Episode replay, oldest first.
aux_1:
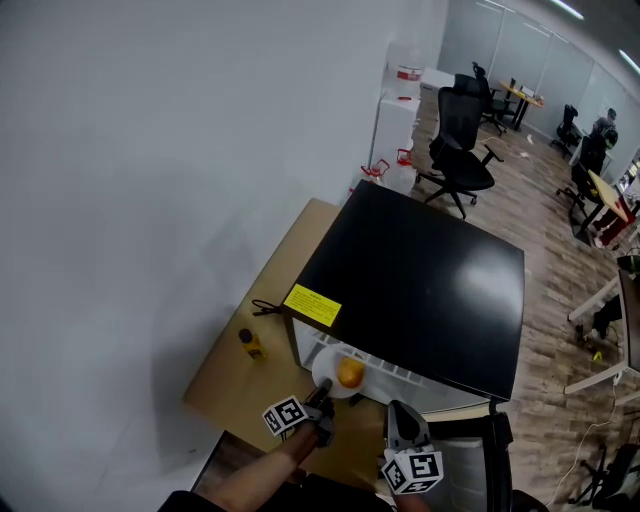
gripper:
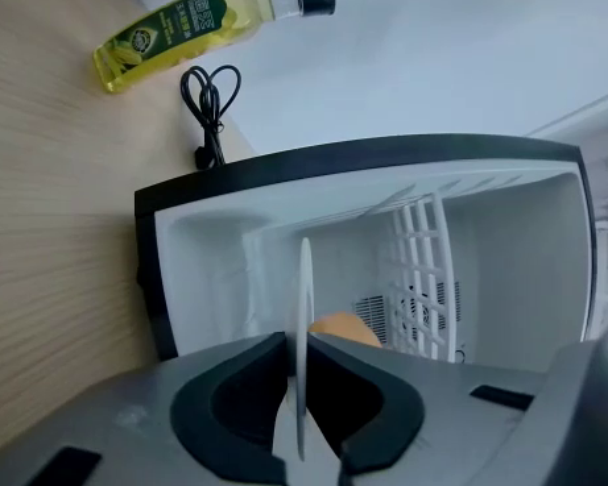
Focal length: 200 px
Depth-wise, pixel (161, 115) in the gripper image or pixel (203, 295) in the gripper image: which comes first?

pixel (203, 295) in the gripper image

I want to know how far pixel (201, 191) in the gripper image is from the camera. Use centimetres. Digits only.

11.4

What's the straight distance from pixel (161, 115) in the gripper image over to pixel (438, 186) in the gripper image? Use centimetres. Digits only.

28.6

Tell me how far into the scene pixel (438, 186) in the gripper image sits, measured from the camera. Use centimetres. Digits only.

13.5

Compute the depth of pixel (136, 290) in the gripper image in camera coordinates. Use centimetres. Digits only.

12.7

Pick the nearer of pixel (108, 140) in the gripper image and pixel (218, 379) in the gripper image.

pixel (218, 379) in the gripper image

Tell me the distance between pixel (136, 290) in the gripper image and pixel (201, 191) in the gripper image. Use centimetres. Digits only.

10.1

